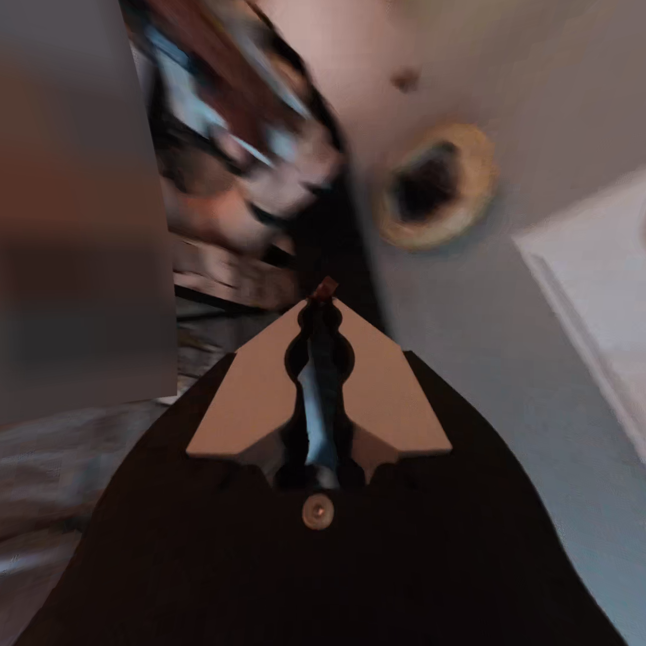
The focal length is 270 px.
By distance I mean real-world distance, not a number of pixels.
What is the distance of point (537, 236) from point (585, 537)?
0.672 feet

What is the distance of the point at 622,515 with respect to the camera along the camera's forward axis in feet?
0.547

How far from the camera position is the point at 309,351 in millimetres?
308

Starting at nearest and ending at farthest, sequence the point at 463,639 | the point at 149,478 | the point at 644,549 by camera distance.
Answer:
the point at 463,639 < the point at 149,478 < the point at 644,549

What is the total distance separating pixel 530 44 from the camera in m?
0.206

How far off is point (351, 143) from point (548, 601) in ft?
1.198

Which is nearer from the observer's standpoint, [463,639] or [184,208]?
[463,639]

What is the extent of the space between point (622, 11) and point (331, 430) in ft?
1.244

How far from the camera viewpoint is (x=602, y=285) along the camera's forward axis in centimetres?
17.5

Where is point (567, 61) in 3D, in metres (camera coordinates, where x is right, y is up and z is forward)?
(0.173, 0.185, 0.192)

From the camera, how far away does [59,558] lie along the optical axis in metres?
0.204

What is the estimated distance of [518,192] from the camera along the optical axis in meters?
0.206

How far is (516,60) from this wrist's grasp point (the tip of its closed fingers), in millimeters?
251

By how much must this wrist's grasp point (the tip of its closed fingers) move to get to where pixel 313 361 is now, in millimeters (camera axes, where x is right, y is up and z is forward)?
(-9, -56, 150)

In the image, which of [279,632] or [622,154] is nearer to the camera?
[279,632]

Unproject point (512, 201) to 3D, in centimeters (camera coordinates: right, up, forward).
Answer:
(14.6, 9.3, 20.9)

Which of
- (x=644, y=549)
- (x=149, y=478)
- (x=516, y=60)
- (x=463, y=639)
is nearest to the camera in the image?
(x=463, y=639)

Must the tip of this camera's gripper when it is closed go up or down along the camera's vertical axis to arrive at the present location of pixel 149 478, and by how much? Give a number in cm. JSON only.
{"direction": "down", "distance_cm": 4.7}

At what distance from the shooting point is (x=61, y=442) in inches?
8.56

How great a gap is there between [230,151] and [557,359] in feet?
0.879

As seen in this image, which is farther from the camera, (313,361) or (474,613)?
(313,361)

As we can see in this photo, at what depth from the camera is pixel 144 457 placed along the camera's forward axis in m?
0.063

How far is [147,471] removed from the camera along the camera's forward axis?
2.37 inches

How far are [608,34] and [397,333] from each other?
0.247m

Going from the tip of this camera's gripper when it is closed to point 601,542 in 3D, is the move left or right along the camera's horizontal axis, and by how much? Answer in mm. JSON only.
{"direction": "right", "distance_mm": 179}

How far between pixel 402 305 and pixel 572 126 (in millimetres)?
171

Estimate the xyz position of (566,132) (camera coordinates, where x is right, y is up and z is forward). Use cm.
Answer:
(17.1, 13.4, 19.0)
